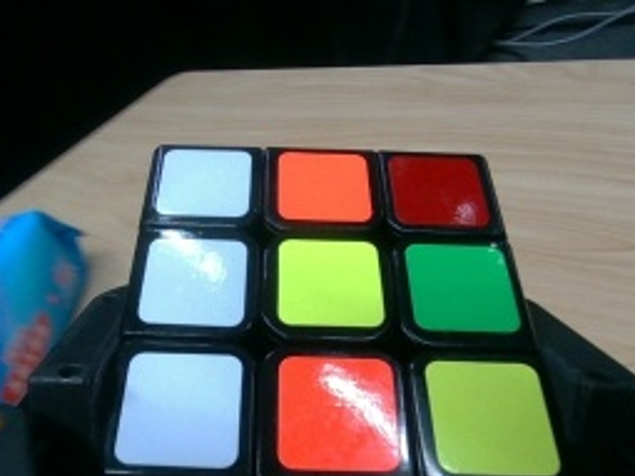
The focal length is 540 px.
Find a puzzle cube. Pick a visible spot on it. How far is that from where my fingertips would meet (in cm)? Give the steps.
Where the fingertips would meet: at (295, 340), depth: about 11.2 cm
Puzzle cube: at (324, 320), depth: about 7.8 cm
Ahead = object depth - fingertip depth = 7.8 - 11.2 = -3.4 cm
Right of the fingertips: about 0.1 cm
Down from the fingertips: about -0.5 cm
Total distance = sqrt(ahead^2 + right^2 + down^2) = sqrt((-3.4)^2 + 0.1^2 + (-0.5)^2) = 3.4 cm
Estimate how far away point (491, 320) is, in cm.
7.9
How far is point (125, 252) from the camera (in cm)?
38.6
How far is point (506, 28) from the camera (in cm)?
172.0
